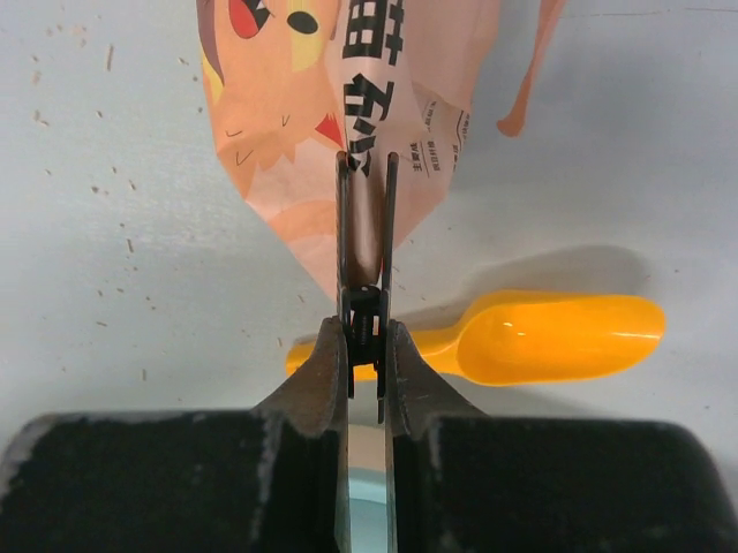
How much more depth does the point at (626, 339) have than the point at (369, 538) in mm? Around 38 mm.
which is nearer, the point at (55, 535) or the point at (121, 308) The point at (55, 535).
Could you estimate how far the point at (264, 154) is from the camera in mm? Around 189 mm.
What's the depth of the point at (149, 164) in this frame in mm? Around 279 mm.
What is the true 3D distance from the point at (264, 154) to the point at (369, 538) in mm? Around 193 mm.
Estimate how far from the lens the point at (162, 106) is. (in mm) Around 269 mm.
